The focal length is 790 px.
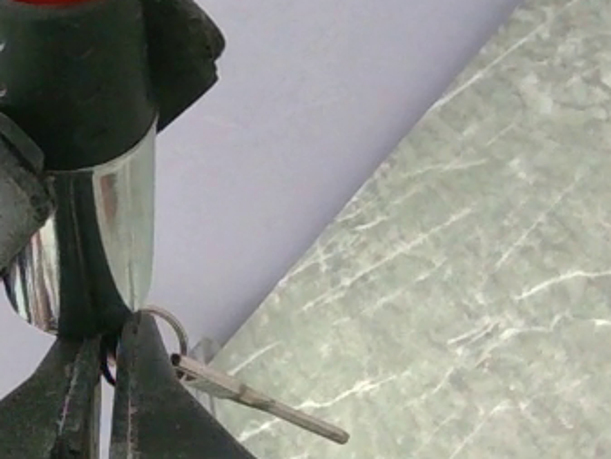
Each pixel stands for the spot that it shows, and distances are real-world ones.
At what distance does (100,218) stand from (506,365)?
0.439 meters

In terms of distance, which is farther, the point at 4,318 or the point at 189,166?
the point at 4,318

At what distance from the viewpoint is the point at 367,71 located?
0.698 m

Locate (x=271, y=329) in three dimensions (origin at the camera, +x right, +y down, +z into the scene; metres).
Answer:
(-0.035, 0.093, 0.746)

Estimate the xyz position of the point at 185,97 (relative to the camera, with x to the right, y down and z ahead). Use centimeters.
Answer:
(-1.6, -1.8, 10.4)

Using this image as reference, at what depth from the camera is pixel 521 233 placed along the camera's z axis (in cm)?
55.1

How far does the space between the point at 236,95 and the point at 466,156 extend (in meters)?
0.197

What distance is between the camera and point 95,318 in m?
0.117

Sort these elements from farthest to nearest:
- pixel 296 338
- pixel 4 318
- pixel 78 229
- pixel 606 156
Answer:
pixel 4 318, pixel 296 338, pixel 606 156, pixel 78 229

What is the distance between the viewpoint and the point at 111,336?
4.84 inches

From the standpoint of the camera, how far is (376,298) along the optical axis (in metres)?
0.639

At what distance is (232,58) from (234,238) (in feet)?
0.598

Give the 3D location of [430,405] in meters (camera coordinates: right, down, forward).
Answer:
(0.079, 0.115, 0.542)

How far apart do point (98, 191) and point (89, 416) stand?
2.8cm

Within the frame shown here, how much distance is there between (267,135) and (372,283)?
0.542 ft

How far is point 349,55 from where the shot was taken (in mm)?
687

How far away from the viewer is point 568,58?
590mm

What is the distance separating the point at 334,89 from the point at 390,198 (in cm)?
10.7

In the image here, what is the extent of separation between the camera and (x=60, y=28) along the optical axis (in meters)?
0.081

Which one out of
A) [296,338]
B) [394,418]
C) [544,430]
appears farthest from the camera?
[296,338]

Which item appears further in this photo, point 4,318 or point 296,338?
point 4,318

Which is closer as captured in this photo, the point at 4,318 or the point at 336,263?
the point at 336,263

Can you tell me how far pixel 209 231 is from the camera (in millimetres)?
757
